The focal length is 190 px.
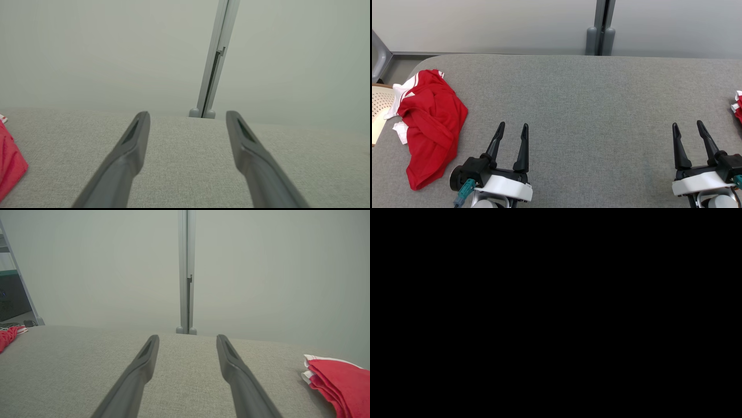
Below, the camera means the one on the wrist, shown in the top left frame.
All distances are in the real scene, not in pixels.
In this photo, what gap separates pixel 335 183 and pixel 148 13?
0.64m

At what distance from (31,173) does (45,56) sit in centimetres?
53.9

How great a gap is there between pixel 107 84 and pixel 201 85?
0.35 m

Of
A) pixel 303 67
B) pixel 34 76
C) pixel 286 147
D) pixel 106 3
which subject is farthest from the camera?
pixel 303 67

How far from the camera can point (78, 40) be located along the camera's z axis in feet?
2.07

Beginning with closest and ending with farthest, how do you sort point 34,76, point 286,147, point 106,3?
point 286,147 → point 106,3 → point 34,76

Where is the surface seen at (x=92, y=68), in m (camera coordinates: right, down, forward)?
(-0.319, -0.125, 0.675)

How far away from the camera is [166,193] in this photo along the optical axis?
0.790ft

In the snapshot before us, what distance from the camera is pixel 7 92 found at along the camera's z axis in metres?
0.68

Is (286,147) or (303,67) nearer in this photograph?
(286,147)

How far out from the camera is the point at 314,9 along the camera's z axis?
0.66 metres

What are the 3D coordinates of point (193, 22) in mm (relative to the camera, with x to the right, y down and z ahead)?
(29, -275, 645)

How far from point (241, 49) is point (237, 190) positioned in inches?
22.07

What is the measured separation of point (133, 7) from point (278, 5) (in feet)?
1.61

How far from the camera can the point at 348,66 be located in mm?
765

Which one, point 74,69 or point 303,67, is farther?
point 303,67

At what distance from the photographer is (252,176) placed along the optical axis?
0.07m

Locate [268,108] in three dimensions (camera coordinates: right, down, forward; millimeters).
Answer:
(368, 21, 827)

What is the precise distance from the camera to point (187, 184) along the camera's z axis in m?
0.26

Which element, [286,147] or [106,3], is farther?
[106,3]

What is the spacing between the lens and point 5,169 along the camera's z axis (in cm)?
21.5

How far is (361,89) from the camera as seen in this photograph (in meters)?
0.82

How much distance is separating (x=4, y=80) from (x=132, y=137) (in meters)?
0.83
